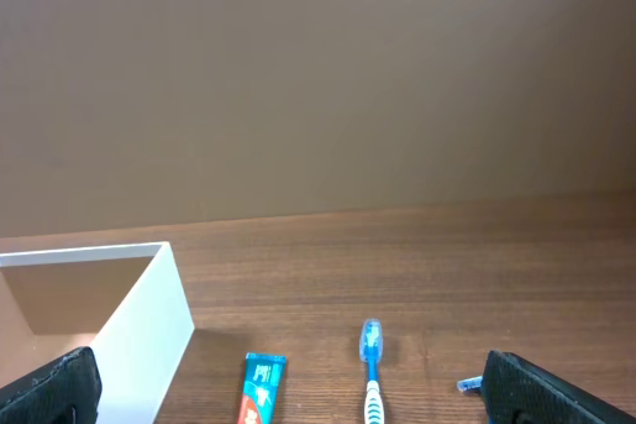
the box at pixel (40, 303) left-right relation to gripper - left
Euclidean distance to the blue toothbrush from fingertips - 26.3 cm
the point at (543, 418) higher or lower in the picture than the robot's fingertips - lower
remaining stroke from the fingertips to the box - 25.5 cm
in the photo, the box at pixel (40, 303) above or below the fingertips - above
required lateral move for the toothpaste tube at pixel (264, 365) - left
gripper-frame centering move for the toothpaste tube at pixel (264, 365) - left 3.2 cm; down 17.8 cm
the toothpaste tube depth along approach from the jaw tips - 18.4 cm
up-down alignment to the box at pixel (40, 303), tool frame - down 17.0 cm
